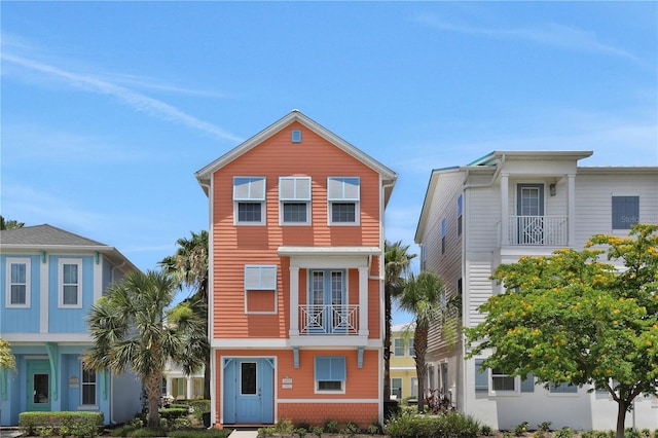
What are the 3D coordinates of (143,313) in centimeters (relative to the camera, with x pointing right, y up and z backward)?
(-600, -304, -2897)

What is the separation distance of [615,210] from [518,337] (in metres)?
9.61

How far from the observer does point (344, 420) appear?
29562mm

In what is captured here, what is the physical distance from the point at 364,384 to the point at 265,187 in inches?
291

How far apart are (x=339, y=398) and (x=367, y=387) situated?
3.27ft

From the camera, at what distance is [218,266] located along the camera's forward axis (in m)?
30.2

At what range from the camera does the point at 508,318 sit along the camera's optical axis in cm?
2422

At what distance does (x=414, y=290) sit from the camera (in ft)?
108

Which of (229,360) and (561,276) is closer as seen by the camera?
(561,276)

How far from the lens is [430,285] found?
32.9m

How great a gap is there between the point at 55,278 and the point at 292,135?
377 inches

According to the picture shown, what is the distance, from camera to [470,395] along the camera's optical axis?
97.6ft

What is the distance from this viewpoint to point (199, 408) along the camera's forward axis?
4066cm

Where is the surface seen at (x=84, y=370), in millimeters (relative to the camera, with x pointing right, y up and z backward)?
(-8648, -5371, -31750)

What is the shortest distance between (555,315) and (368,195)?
9.11m

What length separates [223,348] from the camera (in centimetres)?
2981

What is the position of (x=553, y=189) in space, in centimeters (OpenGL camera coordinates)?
(772, 101, -3081)

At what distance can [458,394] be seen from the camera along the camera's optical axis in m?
31.7

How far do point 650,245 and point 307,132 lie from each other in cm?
1206

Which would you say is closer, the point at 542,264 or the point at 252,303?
the point at 542,264

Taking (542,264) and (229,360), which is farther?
(229,360)
